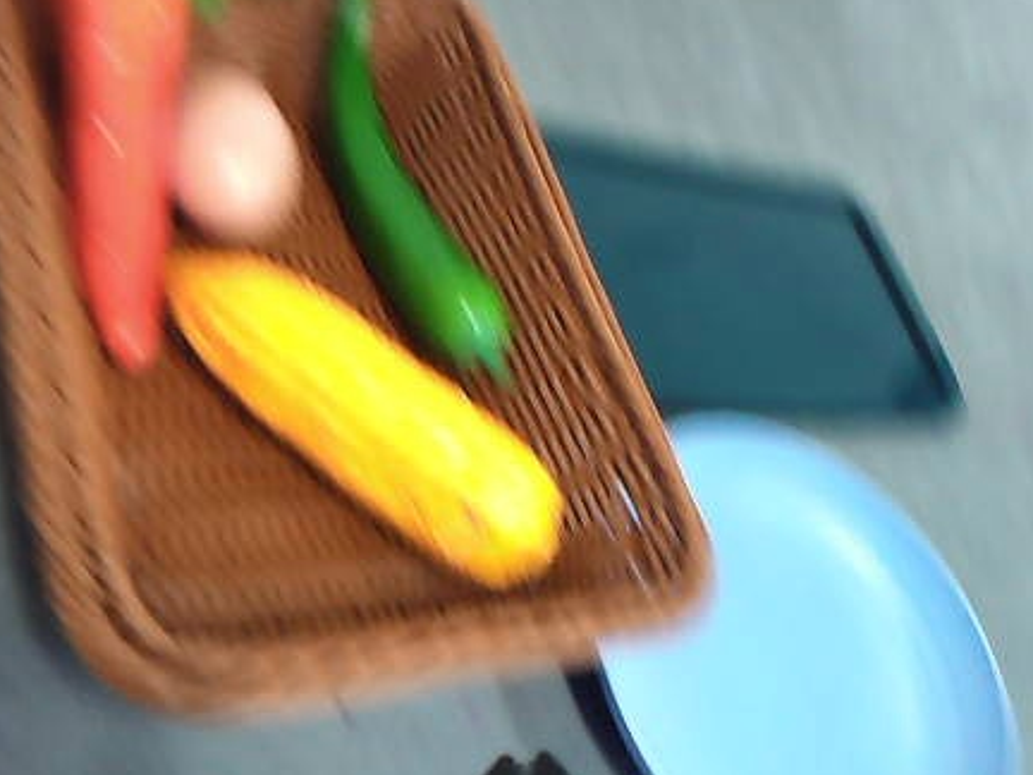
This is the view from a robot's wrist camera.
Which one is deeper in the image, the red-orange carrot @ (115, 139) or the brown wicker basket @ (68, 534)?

the red-orange carrot

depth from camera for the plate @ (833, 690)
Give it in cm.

I'd estimate 44.3 centimeters.

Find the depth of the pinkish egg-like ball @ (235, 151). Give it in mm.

Maybe 353 millimeters.

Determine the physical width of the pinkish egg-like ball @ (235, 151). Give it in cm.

roughly 3.9 centimeters

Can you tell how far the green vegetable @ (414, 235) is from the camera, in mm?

Looks like 389 millimeters.

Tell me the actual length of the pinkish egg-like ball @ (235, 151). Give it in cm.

5.6 centimeters, roughly.

